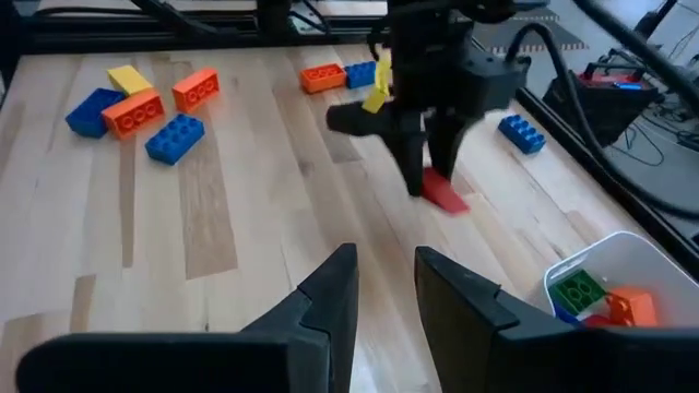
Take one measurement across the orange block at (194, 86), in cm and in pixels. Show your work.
True size ≈ 3.5 cm
Edge pixels: (189, 77), (203, 101)
Size in the image = √((203 - 189)² + (101 - 77)²) = 28 px
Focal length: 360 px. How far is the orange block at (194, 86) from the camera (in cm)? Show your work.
Distance from the camera = focal length × true size / size in the image = 360 × 3.5 / 28 = 45.0 cm
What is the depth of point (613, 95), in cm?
173.6
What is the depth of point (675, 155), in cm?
208.6
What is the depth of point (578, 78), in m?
1.73
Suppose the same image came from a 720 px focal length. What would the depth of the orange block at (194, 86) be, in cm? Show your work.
Distance from the camera = focal length × true size / size in the image = 720 × 3.5 / 28 = 90.0 cm
